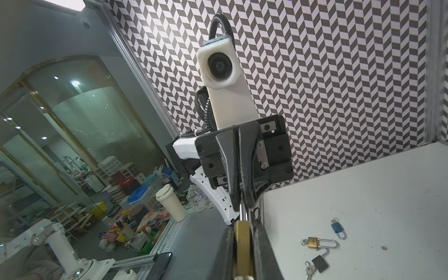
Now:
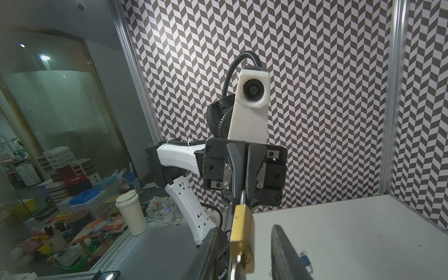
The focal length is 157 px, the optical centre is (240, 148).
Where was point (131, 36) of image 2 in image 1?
[126, 40]
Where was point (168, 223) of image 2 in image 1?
[203, 208]
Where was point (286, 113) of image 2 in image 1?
[298, 76]
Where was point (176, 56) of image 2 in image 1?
[171, 48]
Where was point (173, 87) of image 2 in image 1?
[177, 80]
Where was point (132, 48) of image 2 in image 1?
[131, 52]
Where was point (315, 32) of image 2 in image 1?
out of view
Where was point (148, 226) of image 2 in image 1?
[187, 212]
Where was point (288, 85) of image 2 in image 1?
[294, 42]
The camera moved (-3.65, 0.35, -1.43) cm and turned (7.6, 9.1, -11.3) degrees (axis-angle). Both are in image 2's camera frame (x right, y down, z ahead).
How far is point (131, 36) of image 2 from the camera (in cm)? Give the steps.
Match in image 1: (126, 40)
Lens distortion: small, but non-square pixels can throw off triangulation
Estimated depth ≈ 59.8 cm
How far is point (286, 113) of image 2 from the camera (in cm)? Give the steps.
Match in image 1: (298, 76)
Lens distortion: small
Without the rotation = (298, 76) rotated by (-7.6, -9.1, 11.3) degrees = (279, 112)
Parallax in x = 279 - 286 = -7 px, too small to triangulate
Estimated depth ≈ 67.1 cm
